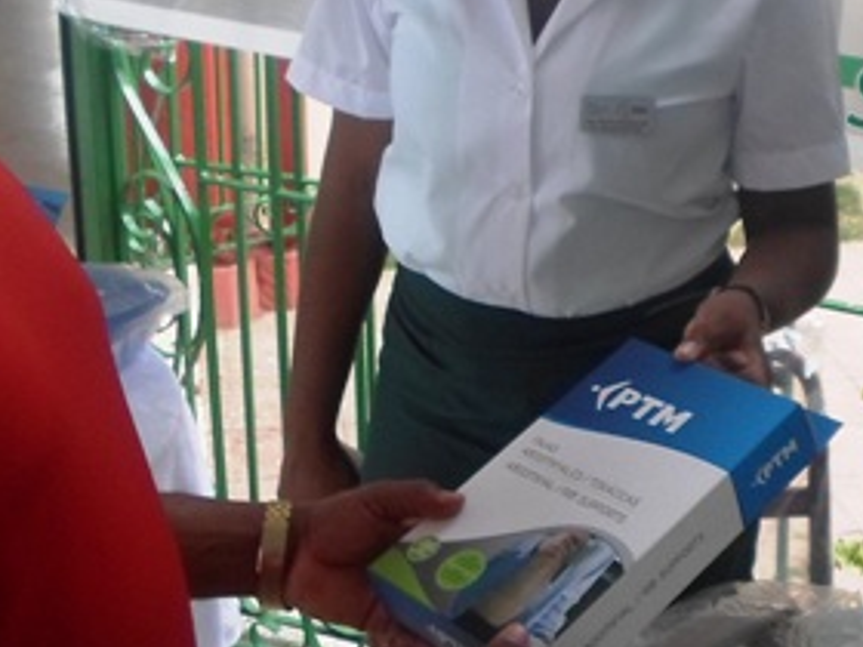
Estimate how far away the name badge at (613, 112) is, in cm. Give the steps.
Edges: (580, 113), (655, 113)
Actual span ≈ 6.1 cm
Span in the image = 655 − 580 = 75 px
Focal length ≈ 1710 px
Depth = focal length × actual span ÷ span in the image = 1710 × 6.1 ÷ 75 = 139.1 cm
